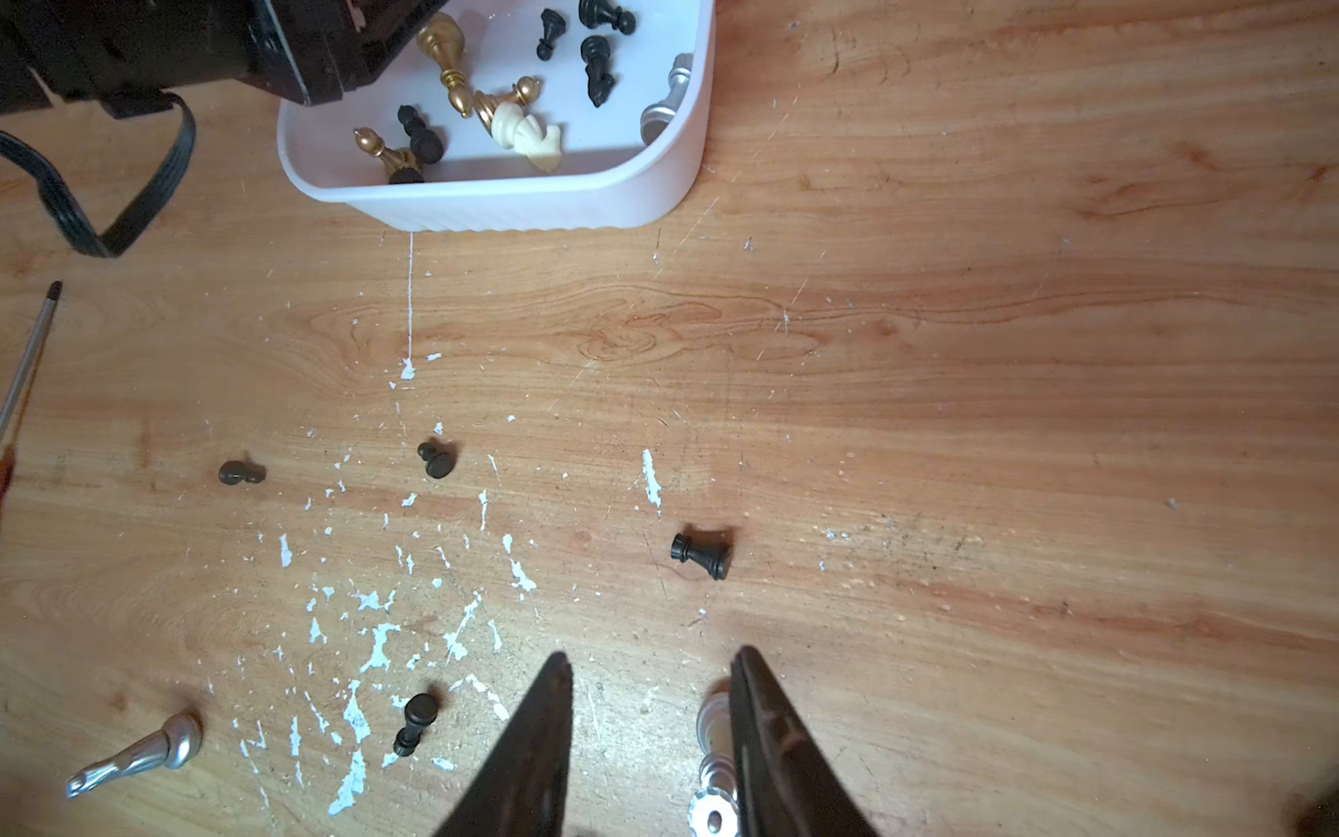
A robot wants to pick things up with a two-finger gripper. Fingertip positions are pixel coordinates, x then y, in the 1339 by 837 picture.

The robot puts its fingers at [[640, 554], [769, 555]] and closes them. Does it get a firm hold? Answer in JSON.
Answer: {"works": true}

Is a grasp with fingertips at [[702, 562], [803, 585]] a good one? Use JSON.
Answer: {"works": false, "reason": "finger_hits_object"}

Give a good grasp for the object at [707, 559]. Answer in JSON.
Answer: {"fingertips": [[697, 595], [706, 514]]}

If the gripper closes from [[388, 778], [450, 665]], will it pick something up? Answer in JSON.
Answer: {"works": true}

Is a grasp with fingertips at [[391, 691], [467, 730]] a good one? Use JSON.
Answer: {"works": true}

